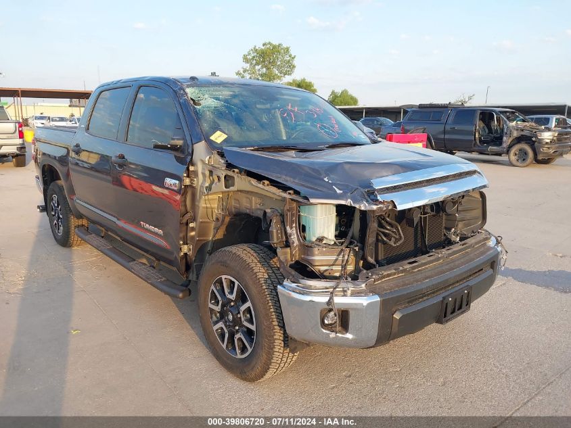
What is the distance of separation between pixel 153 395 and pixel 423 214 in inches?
81.4

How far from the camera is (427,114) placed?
1660cm

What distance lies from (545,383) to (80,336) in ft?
10.8

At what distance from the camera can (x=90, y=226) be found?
578cm

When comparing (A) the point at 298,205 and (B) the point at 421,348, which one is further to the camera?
(B) the point at 421,348

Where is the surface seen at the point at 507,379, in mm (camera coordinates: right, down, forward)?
(1432, 1071, 3017)

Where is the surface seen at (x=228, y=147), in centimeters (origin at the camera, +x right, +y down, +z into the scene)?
(-40, -46, 325)

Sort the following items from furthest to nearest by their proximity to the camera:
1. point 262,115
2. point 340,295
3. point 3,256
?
point 3,256
point 262,115
point 340,295

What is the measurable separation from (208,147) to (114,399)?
1.72 m

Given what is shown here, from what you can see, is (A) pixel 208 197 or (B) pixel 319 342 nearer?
(B) pixel 319 342

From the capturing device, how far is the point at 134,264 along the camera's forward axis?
13.6 ft

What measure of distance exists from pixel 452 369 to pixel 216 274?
1712mm

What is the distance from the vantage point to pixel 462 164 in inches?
125

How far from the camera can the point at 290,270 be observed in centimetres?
270

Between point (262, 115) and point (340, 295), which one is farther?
point (262, 115)

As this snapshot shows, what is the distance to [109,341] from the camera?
139 inches

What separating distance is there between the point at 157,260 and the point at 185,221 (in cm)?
74

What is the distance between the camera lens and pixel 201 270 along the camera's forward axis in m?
3.27

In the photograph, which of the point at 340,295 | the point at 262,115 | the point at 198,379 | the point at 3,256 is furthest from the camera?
the point at 3,256

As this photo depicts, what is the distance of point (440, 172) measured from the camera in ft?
9.67

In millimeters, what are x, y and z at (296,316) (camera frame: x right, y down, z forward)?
(61, 561, 2565)

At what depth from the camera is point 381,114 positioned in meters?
44.5

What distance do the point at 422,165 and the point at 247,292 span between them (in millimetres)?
1357
